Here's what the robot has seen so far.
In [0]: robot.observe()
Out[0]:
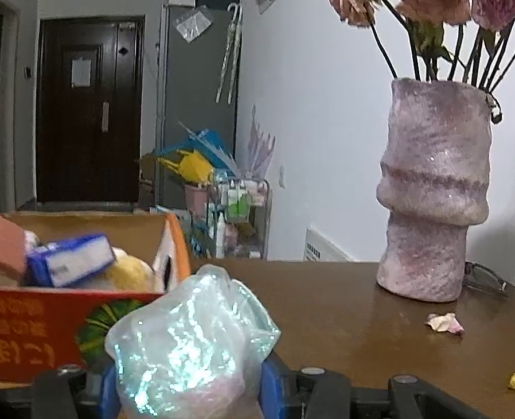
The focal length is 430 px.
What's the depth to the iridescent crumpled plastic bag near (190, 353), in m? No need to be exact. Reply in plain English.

The depth is 0.1 m.

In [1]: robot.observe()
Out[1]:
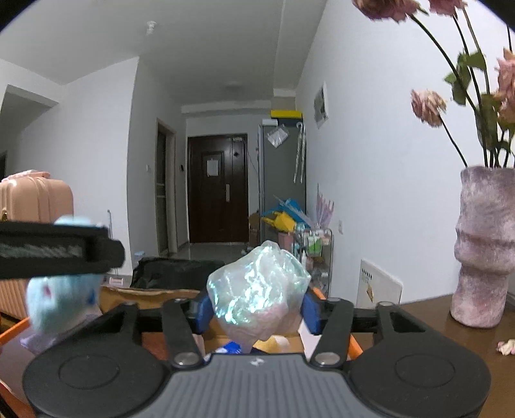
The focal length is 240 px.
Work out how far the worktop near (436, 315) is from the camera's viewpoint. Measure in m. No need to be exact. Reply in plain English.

0.3 m, roughly.

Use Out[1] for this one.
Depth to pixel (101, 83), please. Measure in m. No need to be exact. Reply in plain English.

Maybe 2.1 m.

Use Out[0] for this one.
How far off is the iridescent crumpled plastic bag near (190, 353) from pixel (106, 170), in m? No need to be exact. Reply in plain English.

4.8 m

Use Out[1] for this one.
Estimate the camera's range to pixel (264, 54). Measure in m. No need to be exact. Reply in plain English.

Looks like 2.4 m.

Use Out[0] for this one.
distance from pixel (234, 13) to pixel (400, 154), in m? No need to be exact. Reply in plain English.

Estimated: 2.8 m.

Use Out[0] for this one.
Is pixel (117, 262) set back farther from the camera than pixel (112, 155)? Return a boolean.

false

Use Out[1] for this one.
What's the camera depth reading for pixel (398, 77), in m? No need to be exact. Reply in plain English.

Roughly 0.7 m from the viewpoint.

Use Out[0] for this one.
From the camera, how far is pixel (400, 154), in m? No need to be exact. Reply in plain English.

Approximately 0.5 m.

